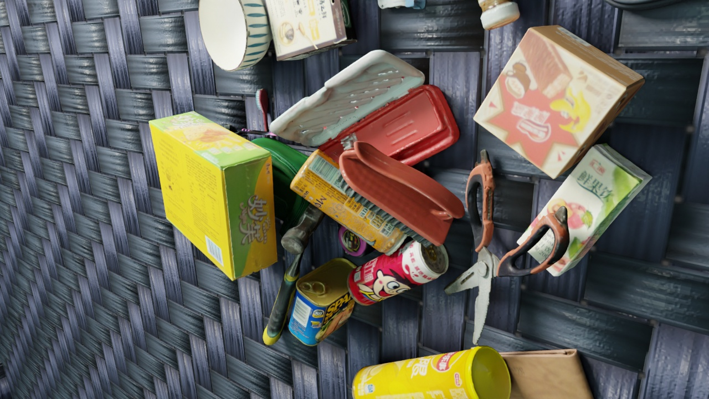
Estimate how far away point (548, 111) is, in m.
0.41
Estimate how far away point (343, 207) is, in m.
0.58
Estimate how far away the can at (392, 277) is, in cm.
63.7
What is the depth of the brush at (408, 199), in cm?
55.9
